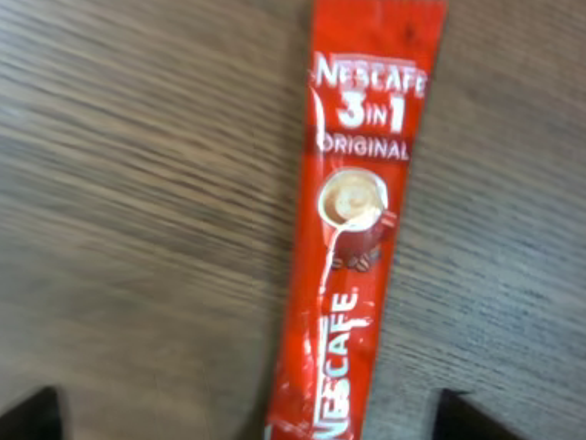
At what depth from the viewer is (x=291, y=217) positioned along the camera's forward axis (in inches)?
5.67

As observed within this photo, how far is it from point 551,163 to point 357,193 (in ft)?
0.207

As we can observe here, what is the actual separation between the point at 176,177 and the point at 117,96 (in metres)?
0.026

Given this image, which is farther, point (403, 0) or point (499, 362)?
point (499, 362)

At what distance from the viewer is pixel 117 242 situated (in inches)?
5.39

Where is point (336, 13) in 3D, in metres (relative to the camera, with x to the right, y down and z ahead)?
(0.011, -0.053, 0.129)

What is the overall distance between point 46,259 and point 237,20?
8.4 centimetres

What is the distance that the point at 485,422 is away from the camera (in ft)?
0.257

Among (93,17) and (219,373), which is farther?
(219,373)

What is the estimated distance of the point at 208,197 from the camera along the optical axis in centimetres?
13.9

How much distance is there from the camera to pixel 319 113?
130 mm

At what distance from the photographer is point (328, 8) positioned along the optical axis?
12.9 cm

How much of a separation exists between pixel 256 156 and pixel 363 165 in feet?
0.097

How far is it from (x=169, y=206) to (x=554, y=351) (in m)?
0.131

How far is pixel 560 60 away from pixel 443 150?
1.60 inches

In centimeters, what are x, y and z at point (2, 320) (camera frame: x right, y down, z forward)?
(-8.4, 2.9, 13.6)

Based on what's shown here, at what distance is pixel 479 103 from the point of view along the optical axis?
146 mm

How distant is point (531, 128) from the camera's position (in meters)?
0.151

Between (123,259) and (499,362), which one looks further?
(499,362)

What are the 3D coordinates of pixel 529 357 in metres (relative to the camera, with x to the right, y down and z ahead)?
(0.076, 0.045, 0.167)

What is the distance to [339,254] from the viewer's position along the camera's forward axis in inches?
5.34
